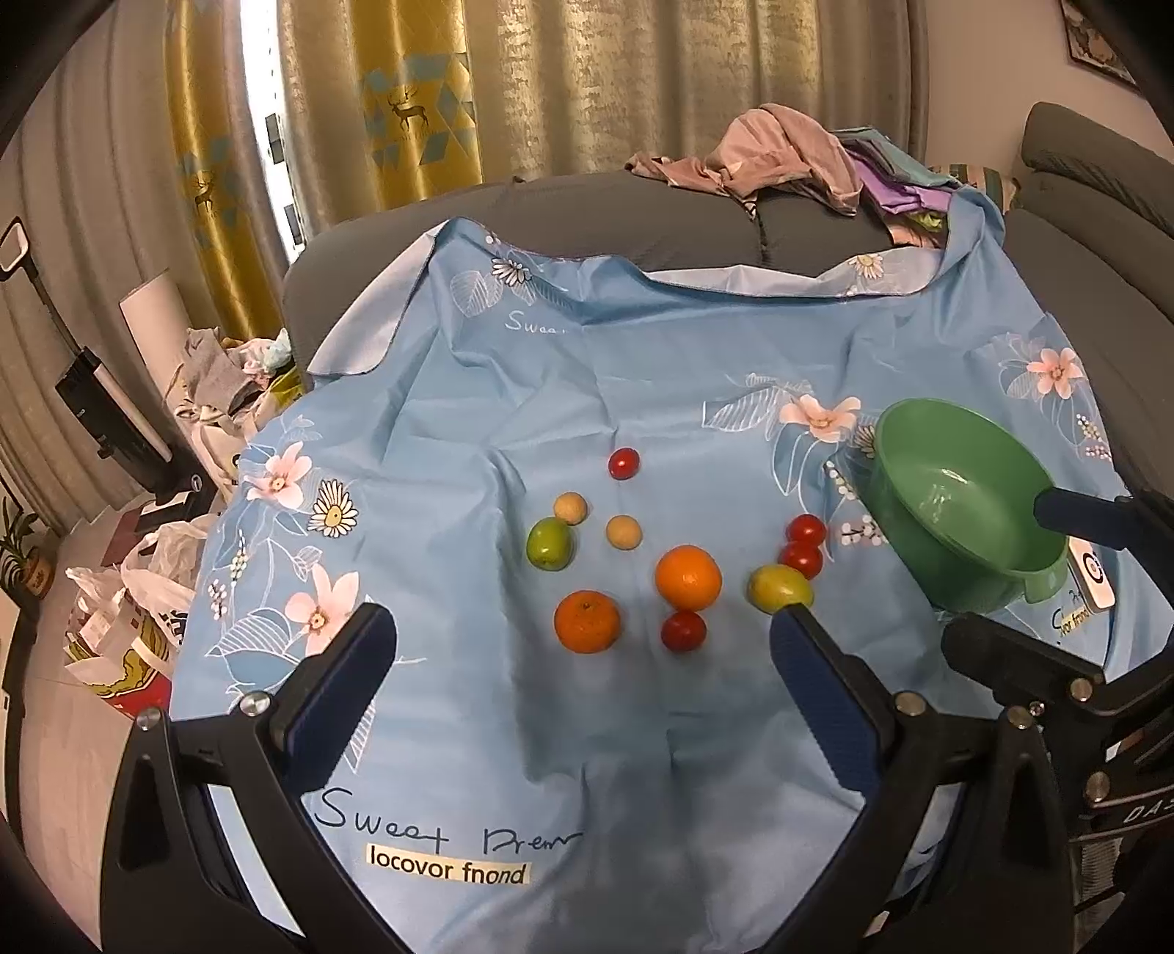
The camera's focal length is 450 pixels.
width of the green fruit @ (548,544)? 3.4 cm
Find which of the blue flowered cloth and the green fruit @ (548,544) lies farther from the camera. the green fruit
the depth at the green bowl? 33.4 cm
